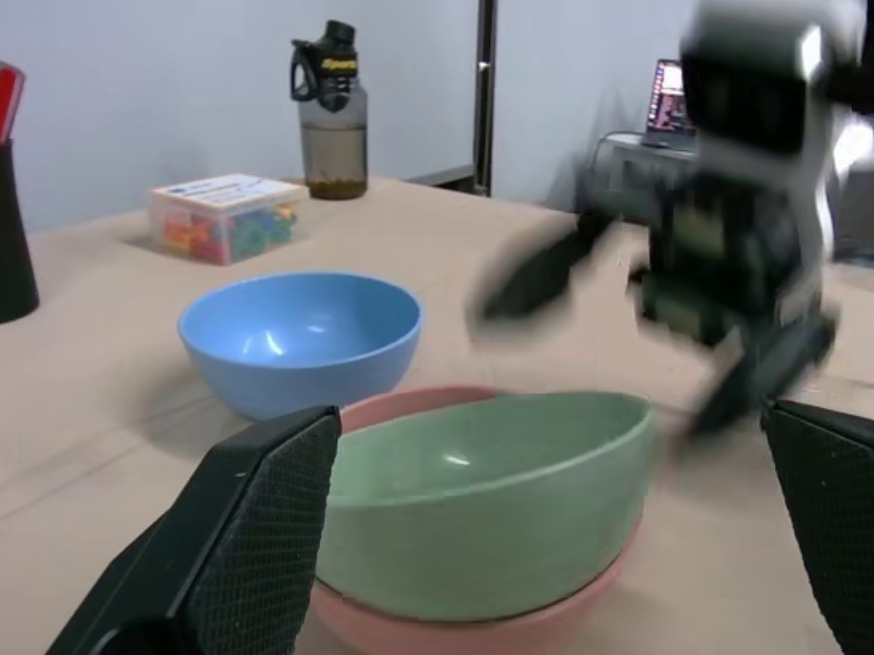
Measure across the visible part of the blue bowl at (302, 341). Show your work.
Real size ≈ 12.8 cm
Edge pixels: (193, 360), (421, 321)
Apparent size = √((421 - 193)² + (360 - 321)²) = 231 px
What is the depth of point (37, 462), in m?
0.332
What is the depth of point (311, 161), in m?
0.821
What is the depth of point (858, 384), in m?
0.452
